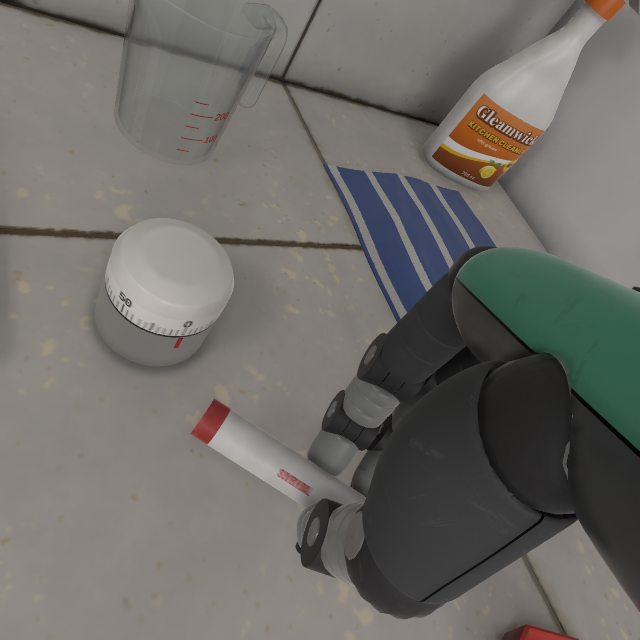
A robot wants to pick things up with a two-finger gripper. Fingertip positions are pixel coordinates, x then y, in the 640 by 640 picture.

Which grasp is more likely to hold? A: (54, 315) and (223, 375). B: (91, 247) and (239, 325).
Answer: B

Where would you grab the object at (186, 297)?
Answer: [[86, 261], [236, 324]]

